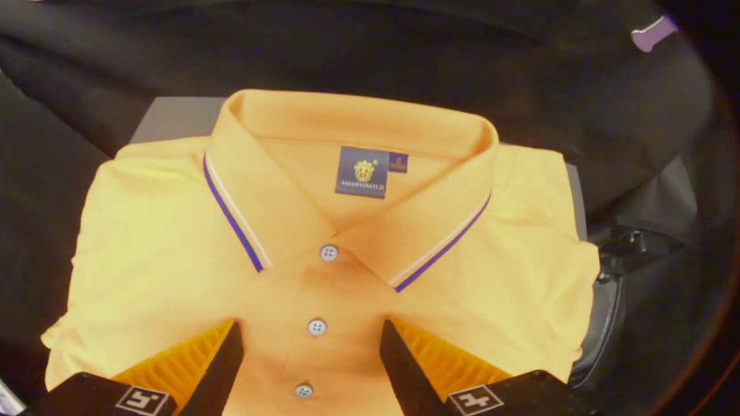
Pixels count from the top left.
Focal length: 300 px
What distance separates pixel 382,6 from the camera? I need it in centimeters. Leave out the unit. 40.3
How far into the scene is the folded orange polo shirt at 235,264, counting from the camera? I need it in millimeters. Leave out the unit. 175
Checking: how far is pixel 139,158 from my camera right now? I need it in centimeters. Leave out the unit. 19.0
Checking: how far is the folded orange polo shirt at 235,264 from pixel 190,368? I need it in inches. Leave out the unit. 3.9
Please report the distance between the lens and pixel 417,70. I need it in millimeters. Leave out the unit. 588
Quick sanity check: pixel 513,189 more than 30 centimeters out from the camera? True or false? false
